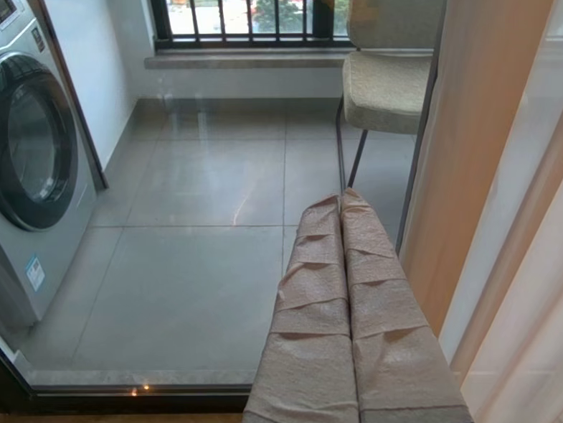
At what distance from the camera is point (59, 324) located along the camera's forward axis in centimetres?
141.3

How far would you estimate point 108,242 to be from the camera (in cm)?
164.2

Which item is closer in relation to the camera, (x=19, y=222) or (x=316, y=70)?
(x=19, y=222)

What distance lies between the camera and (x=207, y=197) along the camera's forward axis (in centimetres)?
178.0

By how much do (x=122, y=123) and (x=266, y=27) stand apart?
2.426 feet

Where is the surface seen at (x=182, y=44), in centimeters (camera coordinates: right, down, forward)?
(-43.2, -72.9, 208.1)

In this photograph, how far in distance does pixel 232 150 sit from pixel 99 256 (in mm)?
685

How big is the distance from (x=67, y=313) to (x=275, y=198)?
31.48 inches

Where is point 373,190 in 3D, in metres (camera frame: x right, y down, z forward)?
(0.342, -0.074, 1.704)

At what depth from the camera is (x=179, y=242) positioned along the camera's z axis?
1.627m

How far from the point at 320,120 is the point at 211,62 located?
0.537 meters

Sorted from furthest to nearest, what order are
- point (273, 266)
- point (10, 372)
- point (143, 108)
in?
point (143, 108), point (273, 266), point (10, 372)

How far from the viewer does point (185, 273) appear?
5.029 ft

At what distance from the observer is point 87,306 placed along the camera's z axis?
4.790ft

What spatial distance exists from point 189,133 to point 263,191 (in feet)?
1.629

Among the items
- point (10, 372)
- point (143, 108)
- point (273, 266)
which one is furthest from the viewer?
point (143, 108)

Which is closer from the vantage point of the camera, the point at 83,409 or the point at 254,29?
the point at 83,409

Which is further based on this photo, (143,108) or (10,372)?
(143,108)

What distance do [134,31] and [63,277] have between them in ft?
3.555

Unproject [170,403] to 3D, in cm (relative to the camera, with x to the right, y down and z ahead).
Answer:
(-29.0, 50.4, 120.1)

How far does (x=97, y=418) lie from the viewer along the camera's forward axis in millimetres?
1189

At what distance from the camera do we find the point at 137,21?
6.431ft

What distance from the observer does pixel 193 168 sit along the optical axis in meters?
1.894
